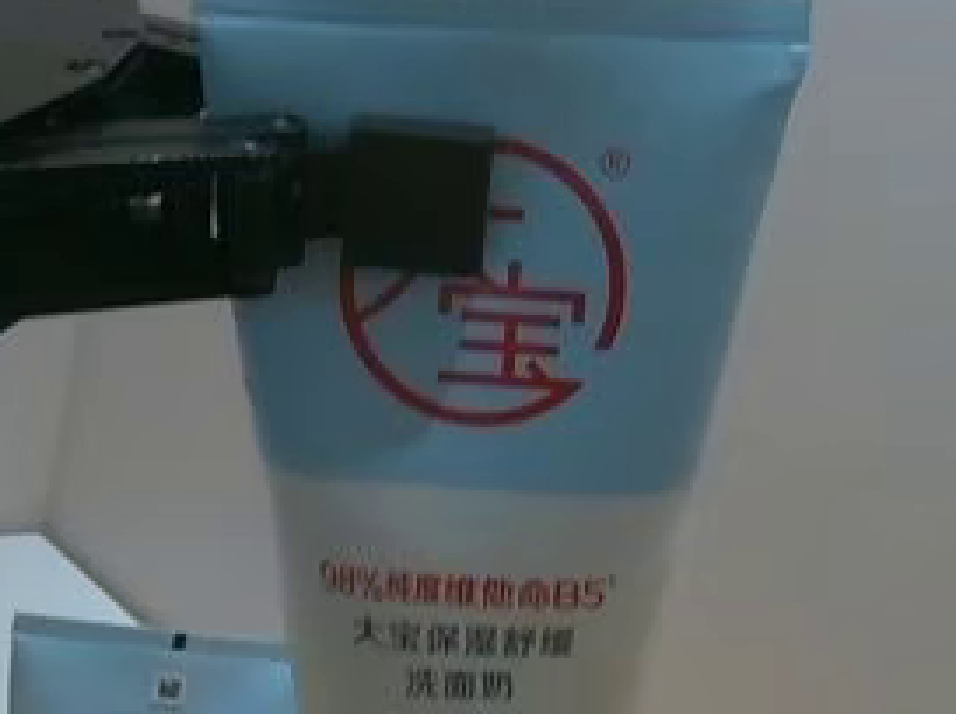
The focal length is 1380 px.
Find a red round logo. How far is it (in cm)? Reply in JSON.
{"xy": [520, 334], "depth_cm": 17.8}
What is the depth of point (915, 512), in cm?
42.5
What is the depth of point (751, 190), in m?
0.174
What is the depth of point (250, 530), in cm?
66.9
